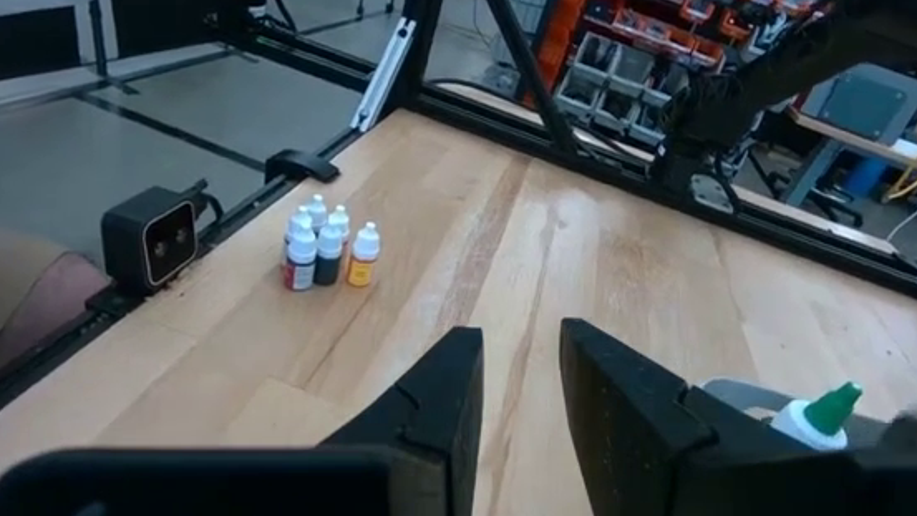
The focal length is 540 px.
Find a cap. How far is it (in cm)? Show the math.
Position in the image: (826, 412)
Endpoints: (815, 426), (856, 385)
Apparent span = sqrt((856 - 815)^2 + (426 - 385)^2) = 58 px
True span: about 2.5 cm
Depth = focal length * true span / apparent span = 540 * 2.5 / 58 = 23.3 cm
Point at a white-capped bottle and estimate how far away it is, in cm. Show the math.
Position in the image: (365, 244)
Endpoints: (358, 286), (371, 223)
Apparent span = sqrt((371 - 358)^2 + (286 - 223)^2) = 64 px
True span: about 4.7 cm
Depth = focal length * true span / apparent span = 540 * 4.7 / 64 = 39.7 cm
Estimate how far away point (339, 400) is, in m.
0.30
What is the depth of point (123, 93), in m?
2.19
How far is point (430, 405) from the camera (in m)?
0.07
